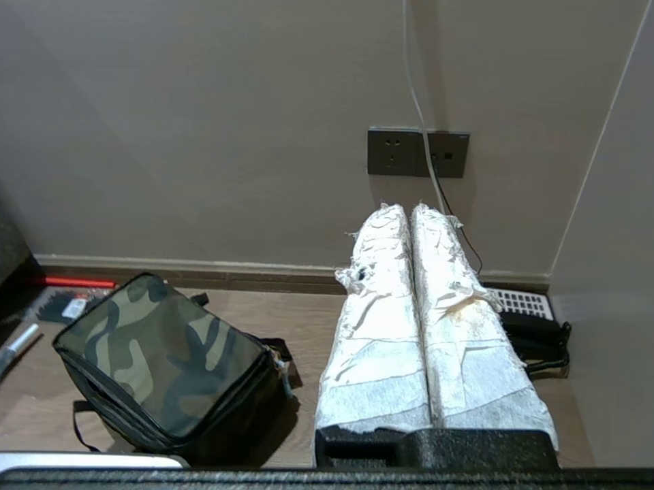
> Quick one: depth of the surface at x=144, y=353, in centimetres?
Around 70.2 cm
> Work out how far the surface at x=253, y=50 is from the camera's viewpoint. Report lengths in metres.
Around 0.701 m
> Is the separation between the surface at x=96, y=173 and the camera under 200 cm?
Yep
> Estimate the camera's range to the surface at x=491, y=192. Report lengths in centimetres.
Around 81.1 cm
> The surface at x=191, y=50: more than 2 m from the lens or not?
Nope
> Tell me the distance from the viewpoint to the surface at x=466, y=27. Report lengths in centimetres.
Around 63.5 cm
